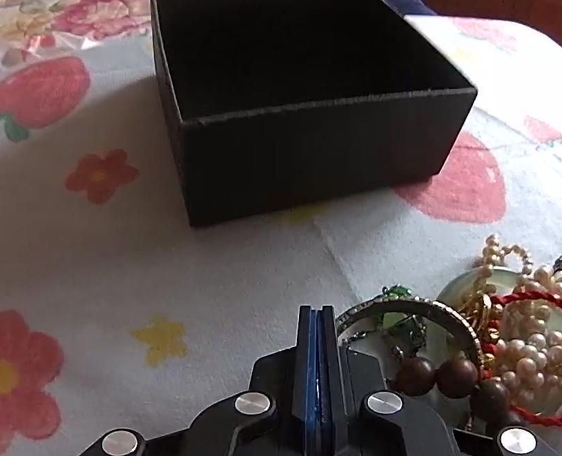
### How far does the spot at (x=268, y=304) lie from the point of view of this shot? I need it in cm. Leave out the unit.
15.9

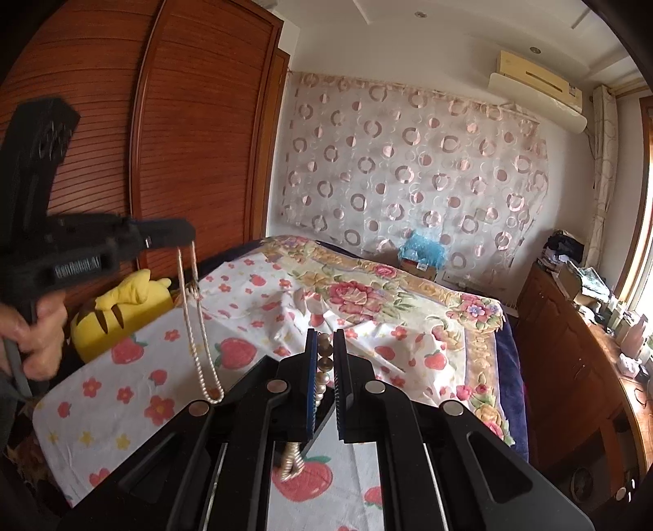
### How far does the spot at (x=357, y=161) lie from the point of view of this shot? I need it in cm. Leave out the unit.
191.4

